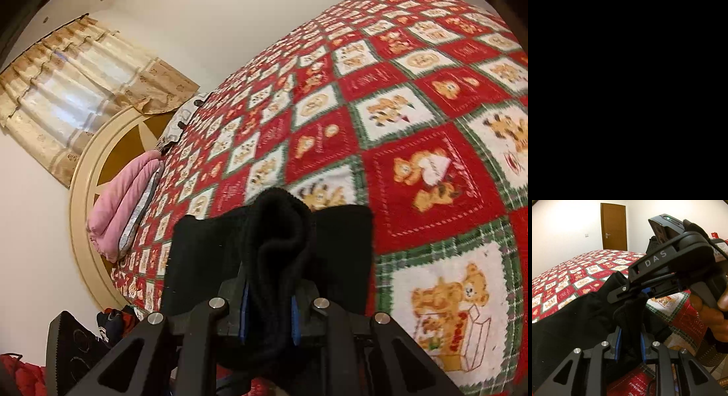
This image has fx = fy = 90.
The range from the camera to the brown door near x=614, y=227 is 2084 mm.
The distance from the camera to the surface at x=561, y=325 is 121 mm.
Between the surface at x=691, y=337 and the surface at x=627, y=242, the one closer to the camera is the surface at x=691, y=337.
